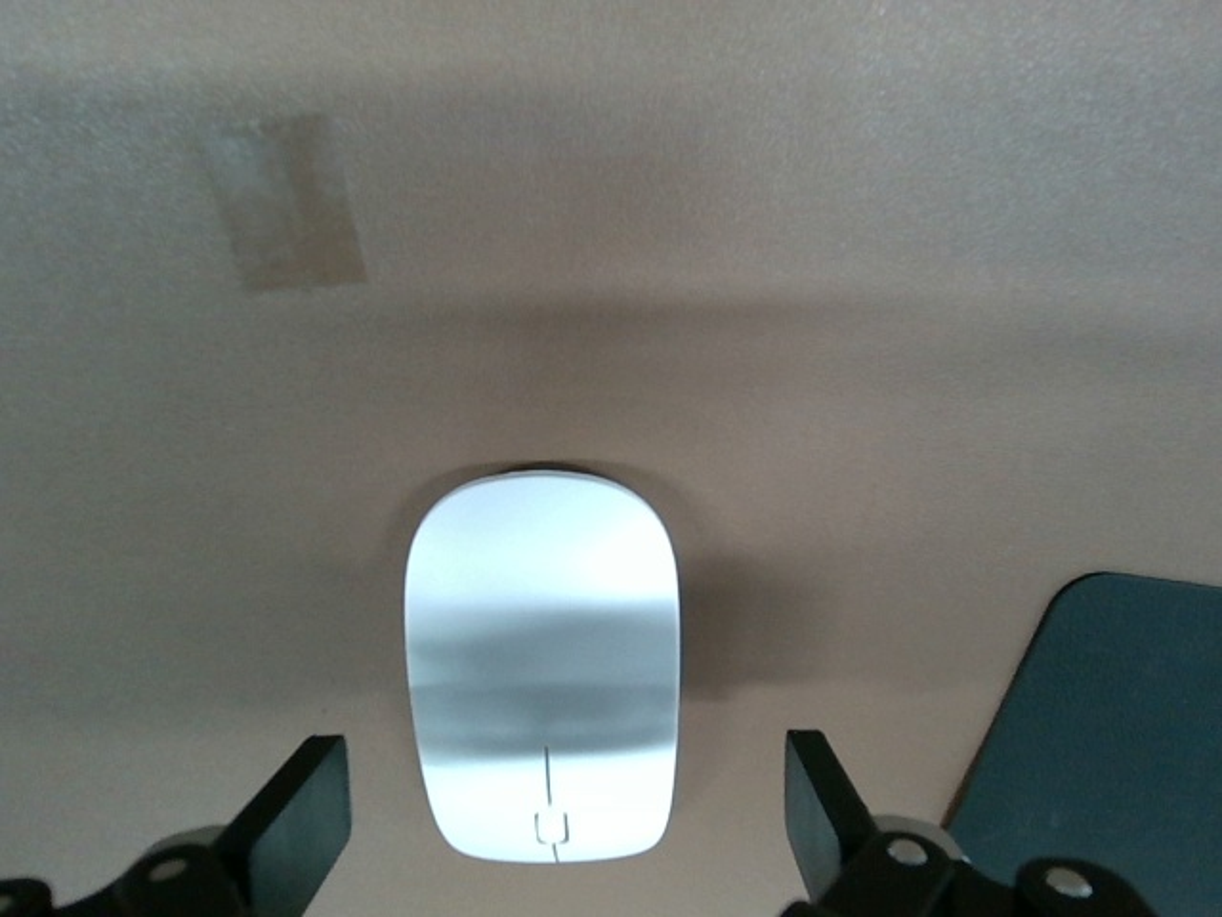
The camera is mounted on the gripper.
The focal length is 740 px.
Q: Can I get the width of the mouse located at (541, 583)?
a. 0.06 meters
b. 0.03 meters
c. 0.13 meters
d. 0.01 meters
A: a. 0.06 meters
